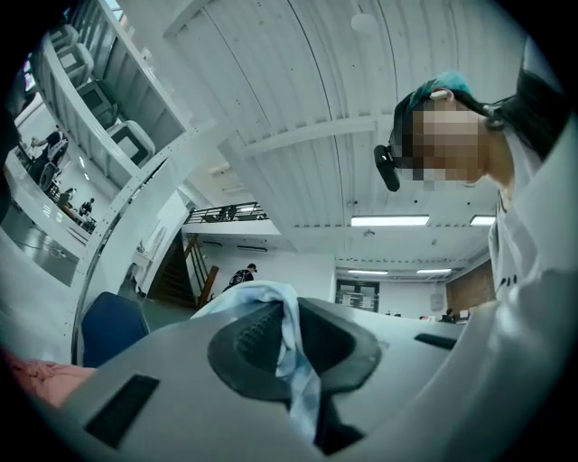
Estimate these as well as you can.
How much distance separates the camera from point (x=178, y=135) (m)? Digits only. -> 0.656
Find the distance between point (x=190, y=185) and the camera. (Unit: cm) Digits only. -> 616.7
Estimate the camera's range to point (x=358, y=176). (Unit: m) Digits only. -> 1.782
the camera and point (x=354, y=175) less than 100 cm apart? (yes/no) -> No
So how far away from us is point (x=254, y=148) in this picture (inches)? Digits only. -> 64.4
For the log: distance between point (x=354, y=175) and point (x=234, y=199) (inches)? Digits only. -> 301.0
